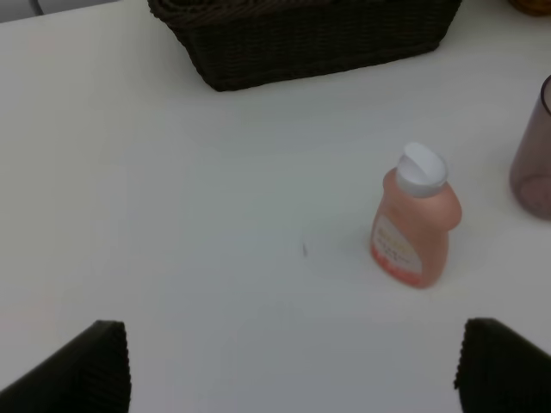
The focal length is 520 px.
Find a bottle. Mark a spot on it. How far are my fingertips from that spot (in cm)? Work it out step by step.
Where the fingertips would meet: at (295, 336), depth ≈ 12.4 cm
Bottle: at (412, 224), depth ≈ 31.6 cm
Forward = object depth − fingertip depth = 31.6 − 12.4 = 19.2 cm
Right of the fingertips ≈ 7.6 cm
Down from the fingertips ≈ -2.1 cm
Total distance = √(forward² + right² + down²) = √(19.2² + 7.6² + (-2.1)²) = 20.8 cm
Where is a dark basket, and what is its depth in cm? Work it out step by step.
Pixel: (302, 44)
Edge pixels: (182, 45), (438, 45)
Apparent size = 438 − 182 = 256 px
Physical size ≈ 24.4 cm
Distance from the camera = focal length × physical size / apparent size = 520 × 24.4 / 256 = 49.6 cm
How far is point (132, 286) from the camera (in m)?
0.380
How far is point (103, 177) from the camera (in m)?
0.438
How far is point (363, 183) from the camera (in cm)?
42.7
